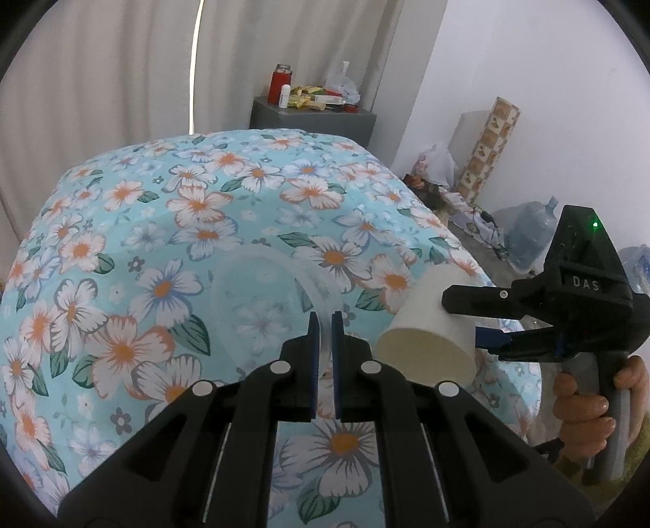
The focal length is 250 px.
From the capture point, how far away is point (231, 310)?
0.170 metres

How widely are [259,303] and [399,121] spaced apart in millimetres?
1330

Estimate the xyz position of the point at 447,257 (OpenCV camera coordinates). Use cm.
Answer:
(14.9, -0.2, 28.2)

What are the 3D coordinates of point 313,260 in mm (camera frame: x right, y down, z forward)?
(-12, 1, 219)

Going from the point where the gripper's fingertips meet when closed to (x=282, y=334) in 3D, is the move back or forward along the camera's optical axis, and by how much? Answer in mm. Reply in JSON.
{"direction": "forward", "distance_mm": 36}

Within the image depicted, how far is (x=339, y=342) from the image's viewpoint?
0.094 meters

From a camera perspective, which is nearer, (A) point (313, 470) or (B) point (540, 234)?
(A) point (313, 470)

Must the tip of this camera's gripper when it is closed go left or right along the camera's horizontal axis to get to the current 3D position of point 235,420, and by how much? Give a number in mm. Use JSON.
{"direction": "left", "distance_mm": 23}

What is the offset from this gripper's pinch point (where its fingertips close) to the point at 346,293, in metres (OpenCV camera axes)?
(0.016, -0.007, 0.070)

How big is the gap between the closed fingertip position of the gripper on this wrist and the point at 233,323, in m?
0.074

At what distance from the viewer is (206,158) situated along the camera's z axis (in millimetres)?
311

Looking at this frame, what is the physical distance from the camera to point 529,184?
1108 mm

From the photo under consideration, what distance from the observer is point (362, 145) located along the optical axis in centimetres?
121.2

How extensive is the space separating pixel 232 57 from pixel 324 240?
1001 mm

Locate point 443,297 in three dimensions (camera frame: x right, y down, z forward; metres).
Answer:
(0.075, 0.025, 0.147)

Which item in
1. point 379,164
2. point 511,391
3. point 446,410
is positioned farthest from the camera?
point 379,164

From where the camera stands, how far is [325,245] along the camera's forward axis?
23.6 cm

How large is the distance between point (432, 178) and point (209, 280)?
148.3cm

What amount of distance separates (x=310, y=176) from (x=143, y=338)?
0.899 ft

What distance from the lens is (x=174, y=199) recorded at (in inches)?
9.45

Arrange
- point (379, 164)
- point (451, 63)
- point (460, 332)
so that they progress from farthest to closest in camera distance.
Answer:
point (451, 63) → point (379, 164) → point (460, 332)

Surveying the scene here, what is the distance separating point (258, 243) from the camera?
0.221 meters

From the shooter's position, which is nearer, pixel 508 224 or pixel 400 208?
pixel 400 208

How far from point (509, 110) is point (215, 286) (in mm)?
1549

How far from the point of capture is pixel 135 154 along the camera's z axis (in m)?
0.300

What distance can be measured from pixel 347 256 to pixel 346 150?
0.298m

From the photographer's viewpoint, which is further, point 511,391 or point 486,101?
point 486,101
